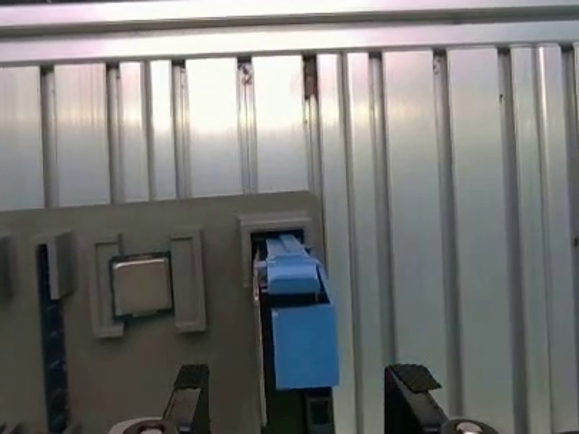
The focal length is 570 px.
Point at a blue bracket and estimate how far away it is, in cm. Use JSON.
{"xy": [305, 356], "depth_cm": 18.3}
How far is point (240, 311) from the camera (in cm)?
33.2
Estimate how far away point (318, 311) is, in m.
0.184
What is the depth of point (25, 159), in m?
0.342
